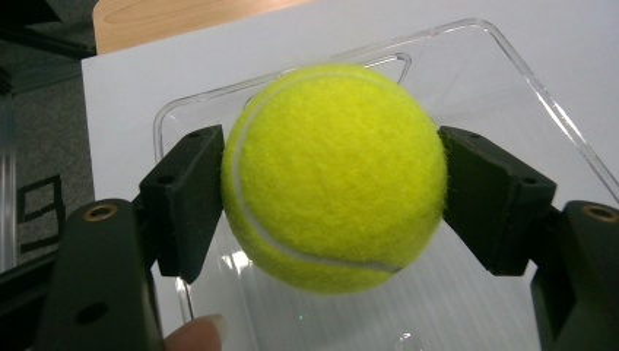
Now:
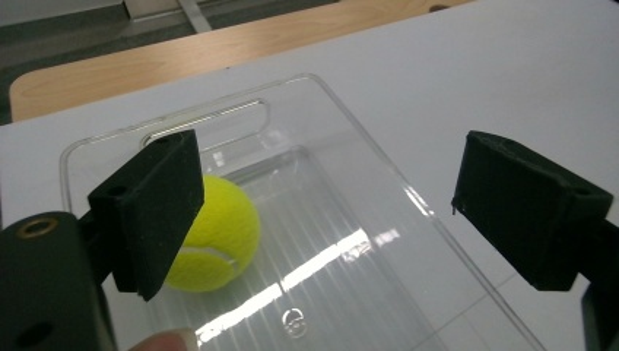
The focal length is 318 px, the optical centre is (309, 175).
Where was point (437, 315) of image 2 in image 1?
out of view
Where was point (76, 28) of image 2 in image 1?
out of view
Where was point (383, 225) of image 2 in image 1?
hidden
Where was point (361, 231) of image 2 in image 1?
hidden
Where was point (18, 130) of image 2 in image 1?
[103, 66]
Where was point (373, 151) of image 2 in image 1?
[524, 129]
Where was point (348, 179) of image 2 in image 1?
hidden
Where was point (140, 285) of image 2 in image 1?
on the gripper
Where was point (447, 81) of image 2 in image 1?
out of view
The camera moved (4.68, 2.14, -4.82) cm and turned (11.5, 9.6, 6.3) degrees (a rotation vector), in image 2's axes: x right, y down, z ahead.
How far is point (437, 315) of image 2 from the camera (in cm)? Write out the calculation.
Same point in image 1: out of view, so can't triangulate
Depth ≈ 20.6 cm
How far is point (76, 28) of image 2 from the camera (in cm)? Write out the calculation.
Same point in image 1: out of view, so can't triangulate
Depth ≈ 142.5 cm
